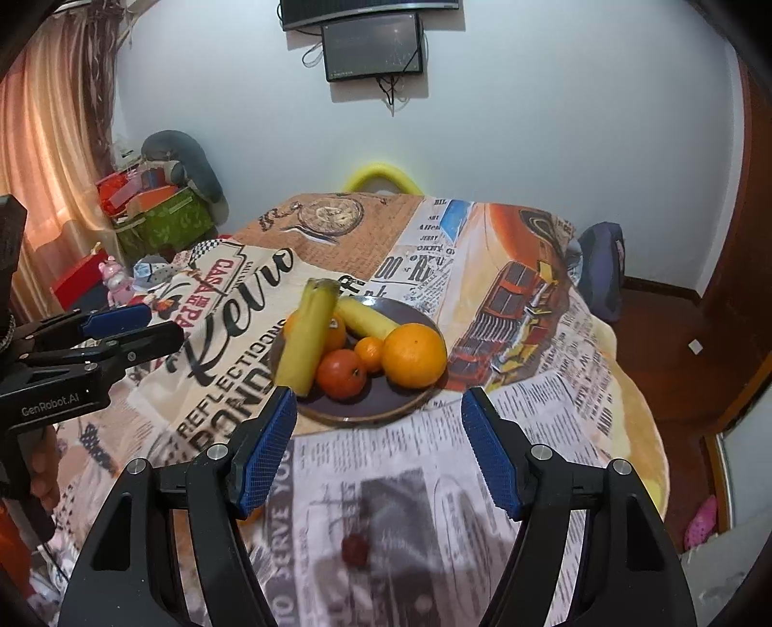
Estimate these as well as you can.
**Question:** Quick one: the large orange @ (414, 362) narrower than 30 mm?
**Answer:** no

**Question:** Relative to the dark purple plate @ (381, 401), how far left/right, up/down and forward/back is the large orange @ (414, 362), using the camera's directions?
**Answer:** right by 29 mm, up by 41 mm, back by 16 mm

